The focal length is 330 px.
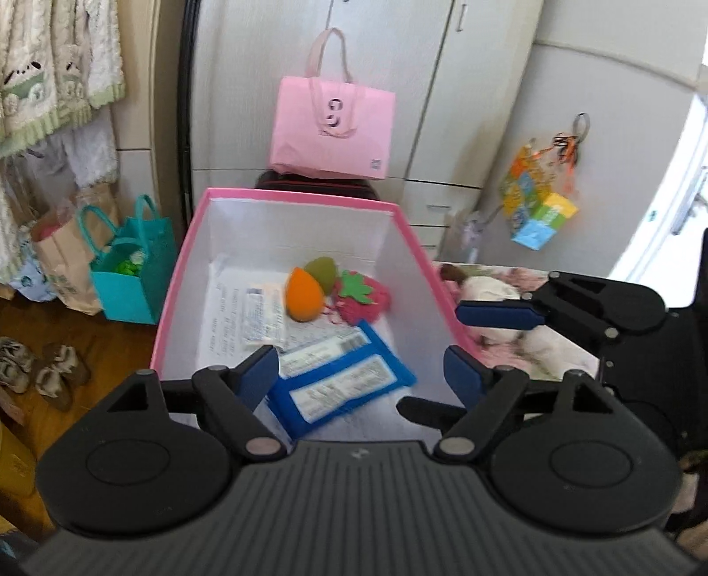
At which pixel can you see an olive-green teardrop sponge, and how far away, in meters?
[321, 274], 0.351 meters

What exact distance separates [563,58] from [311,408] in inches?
47.00

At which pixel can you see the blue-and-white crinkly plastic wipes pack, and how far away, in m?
(337,384), 0.270 m

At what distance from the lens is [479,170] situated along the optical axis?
115.7cm

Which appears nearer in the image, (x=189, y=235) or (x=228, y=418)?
(x=228, y=418)

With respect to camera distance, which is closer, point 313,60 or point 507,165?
point 313,60

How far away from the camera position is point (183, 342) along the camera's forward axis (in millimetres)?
222

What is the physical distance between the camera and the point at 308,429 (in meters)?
0.237

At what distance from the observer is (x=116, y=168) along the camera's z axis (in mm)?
861

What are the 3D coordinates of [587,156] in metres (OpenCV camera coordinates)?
(0.651, -0.329, 0.722)

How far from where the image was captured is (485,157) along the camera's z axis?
112.1 centimetres

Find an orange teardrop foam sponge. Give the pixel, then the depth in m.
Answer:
(303, 297), 0.325 m

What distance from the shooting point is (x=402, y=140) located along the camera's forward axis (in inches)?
39.62

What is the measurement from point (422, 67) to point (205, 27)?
639mm

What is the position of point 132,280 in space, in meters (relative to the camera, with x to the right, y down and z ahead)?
(-0.571, 0.019, 0.704)

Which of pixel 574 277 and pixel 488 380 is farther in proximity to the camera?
pixel 574 277

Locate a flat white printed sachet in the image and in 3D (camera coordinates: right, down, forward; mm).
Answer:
(262, 317), at (-89, 42, 303)

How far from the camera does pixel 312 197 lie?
0.333m

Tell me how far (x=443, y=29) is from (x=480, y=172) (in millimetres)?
564

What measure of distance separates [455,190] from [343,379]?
3.539ft

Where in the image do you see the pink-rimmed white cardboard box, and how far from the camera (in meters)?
(301,195), 0.329 meters

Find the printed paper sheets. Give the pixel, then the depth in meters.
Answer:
(230, 311), 0.326 meters

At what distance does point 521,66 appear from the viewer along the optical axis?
888 mm
